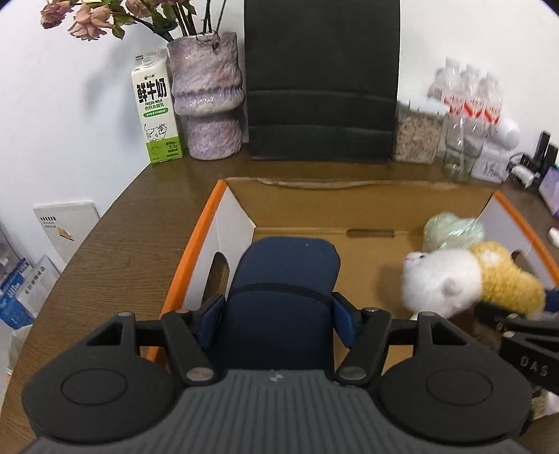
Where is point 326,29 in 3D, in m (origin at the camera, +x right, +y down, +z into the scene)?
(0.077, -0.323, 0.314)

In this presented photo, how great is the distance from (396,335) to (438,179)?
424mm

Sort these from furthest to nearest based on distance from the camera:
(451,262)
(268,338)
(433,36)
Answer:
(433,36) → (451,262) → (268,338)

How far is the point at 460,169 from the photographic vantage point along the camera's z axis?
403 mm

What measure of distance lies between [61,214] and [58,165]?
0.224 metres

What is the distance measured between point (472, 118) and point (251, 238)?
52.9cm

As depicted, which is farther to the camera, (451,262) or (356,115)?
(356,115)

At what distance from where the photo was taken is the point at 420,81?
428 millimetres

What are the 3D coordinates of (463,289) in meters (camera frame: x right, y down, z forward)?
(0.133, 0.040, 0.149)

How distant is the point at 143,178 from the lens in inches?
17.59

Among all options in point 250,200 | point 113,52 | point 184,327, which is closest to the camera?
point 184,327

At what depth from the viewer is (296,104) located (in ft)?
1.312

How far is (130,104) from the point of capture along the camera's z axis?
50.4cm

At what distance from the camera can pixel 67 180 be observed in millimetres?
654

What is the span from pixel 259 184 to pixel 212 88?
0.811ft

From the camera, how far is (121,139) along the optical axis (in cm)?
56.5

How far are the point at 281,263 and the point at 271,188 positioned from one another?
0.389ft

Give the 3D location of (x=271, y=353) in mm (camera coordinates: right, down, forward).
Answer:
(-3, 54, 110)

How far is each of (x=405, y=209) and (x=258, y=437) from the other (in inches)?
10.82

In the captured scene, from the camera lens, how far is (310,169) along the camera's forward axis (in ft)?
1.423

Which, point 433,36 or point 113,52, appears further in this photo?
point 113,52

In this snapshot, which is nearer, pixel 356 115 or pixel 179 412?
pixel 179 412

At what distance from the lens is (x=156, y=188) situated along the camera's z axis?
410mm
